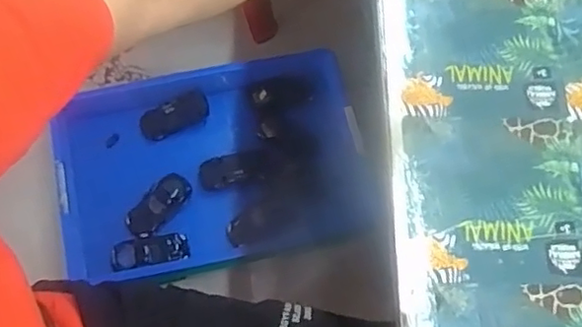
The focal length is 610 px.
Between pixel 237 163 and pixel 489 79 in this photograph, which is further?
pixel 237 163

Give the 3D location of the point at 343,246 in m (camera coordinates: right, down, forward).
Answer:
(0.098, 0.156, 1.146)

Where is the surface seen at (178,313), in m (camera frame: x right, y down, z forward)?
(-0.109, 0.145, 0.590)

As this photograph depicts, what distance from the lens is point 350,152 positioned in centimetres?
117.2

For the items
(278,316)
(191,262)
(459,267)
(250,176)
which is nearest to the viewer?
(459,267)

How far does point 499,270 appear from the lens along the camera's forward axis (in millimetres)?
479

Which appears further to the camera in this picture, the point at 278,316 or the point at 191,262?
the point at 191,262

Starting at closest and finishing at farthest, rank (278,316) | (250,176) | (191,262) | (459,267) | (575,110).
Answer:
(459,267), (575,110), (278,316), (191,262), (250,176)

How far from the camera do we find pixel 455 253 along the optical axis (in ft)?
1.586

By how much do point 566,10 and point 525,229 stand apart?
0.218 m

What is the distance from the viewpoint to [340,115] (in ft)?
3.916

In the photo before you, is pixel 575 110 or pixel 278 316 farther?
pixel 278 316

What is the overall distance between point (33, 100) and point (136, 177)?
0.857 m

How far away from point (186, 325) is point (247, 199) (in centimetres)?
58.6

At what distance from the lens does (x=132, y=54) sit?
1382mm

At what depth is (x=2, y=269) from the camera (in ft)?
1.153

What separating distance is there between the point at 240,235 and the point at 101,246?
25.4 cm

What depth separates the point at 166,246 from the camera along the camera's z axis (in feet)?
3.663

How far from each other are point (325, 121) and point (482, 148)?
696 mm

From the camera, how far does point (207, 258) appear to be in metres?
1.074

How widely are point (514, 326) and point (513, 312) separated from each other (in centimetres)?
1.0

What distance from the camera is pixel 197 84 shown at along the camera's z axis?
47.80 inches

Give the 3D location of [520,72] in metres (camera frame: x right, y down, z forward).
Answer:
(0.202, -0.080, 0.541)
